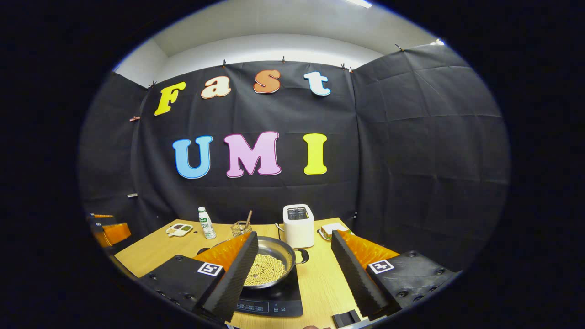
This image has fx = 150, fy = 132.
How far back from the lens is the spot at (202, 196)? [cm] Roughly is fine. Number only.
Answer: 90
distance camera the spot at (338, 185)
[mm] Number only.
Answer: 1068
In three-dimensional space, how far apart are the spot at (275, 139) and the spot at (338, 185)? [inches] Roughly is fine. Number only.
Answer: 24
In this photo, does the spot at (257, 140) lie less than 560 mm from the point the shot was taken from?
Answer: no
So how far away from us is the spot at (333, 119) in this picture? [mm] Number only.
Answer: 1055
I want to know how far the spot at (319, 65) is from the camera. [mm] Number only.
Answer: 1043
